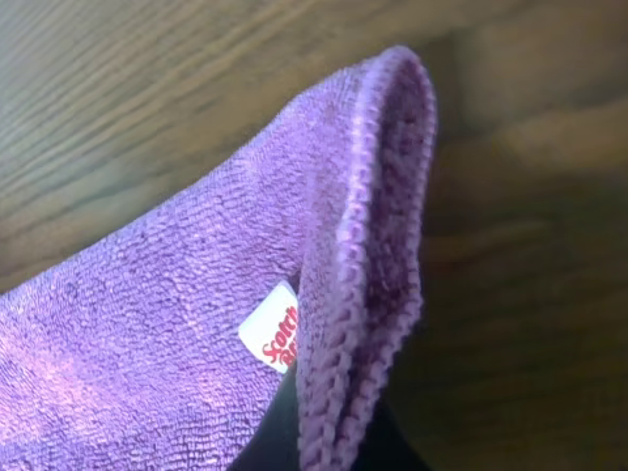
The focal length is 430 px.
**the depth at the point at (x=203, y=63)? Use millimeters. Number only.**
141

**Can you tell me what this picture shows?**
A purple cloth with a small white Scotch-branded tag lies on a brown wooden surface, with one edge folded up toward the dark gripper at the bottom.

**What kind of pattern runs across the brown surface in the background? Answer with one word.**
Woodgrain

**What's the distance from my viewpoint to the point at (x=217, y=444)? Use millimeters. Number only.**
119

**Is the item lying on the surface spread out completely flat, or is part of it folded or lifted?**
Partly folded, edge lifted

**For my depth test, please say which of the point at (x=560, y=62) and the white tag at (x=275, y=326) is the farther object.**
white tag at (x=275, y=326)

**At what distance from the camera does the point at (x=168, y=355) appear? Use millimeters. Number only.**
129

